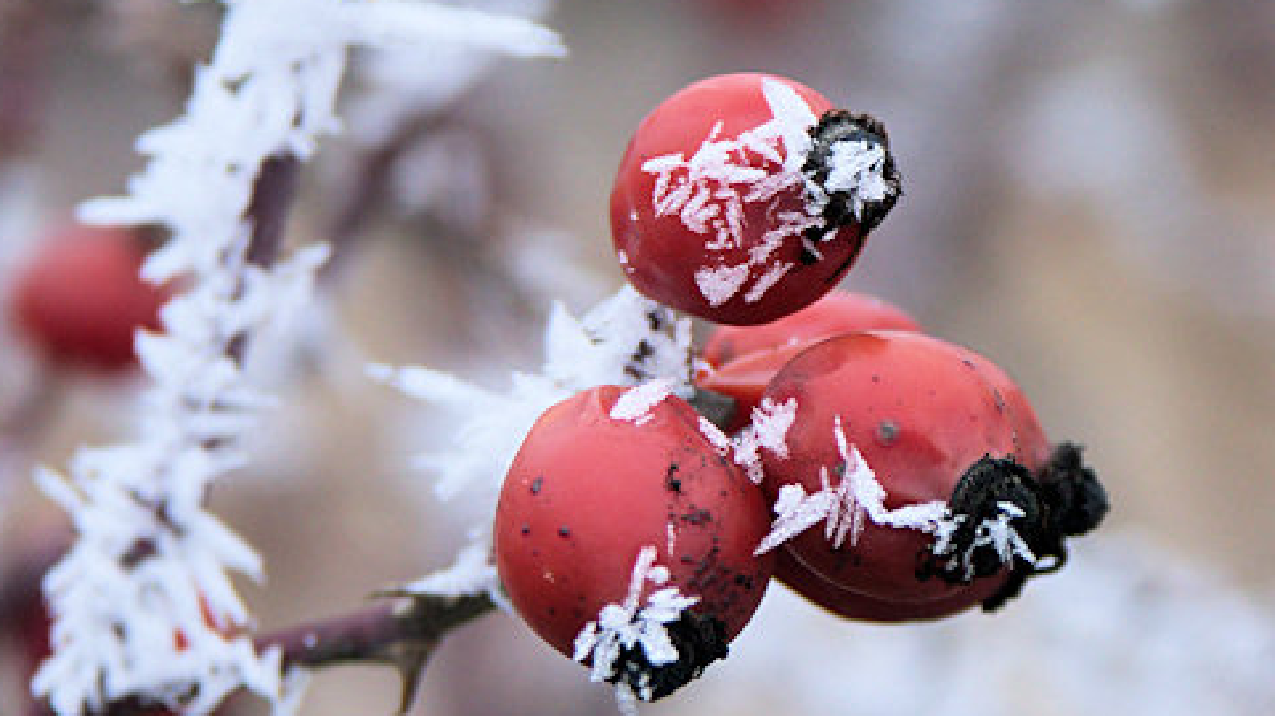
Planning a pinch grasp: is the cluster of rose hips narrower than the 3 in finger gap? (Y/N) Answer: Y
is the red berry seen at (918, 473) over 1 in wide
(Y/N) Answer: N
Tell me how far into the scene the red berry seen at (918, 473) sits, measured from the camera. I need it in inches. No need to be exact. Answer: approx. 4 in
